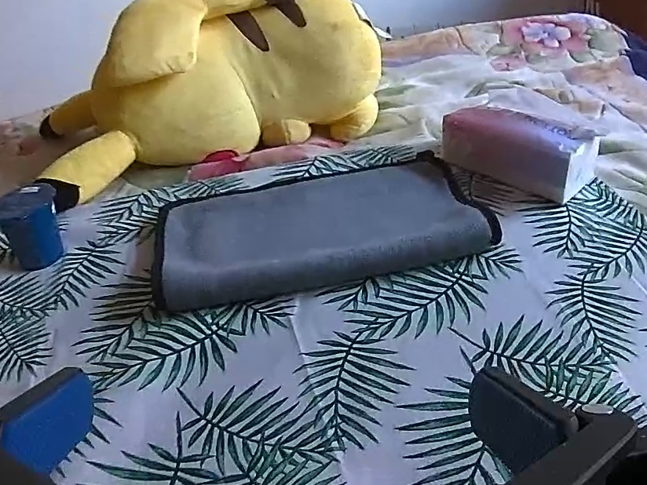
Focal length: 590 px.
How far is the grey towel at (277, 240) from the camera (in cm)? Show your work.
Physical size: about 29.9 cm
Edge pixels: (152, 265), (478, 201)
Size in pixels = sqrt((478 - 152)^2 + (265 - 201)^2) = 332 px
Depth = focal length * physical size / size in pixels = 590 * 29.9 / 332 = 53.1 cm
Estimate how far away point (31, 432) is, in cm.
10.6
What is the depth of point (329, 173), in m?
0.62
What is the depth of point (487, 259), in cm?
47.5
